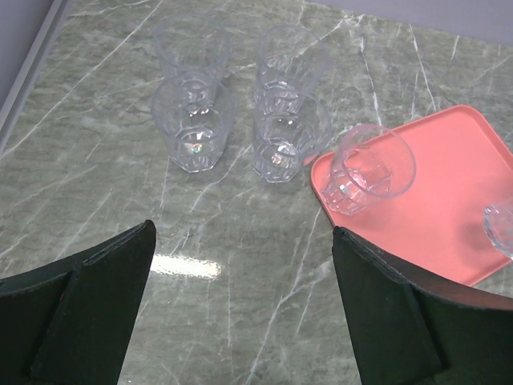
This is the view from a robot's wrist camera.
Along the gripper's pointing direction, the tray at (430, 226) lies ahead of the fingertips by 5.8 inches.
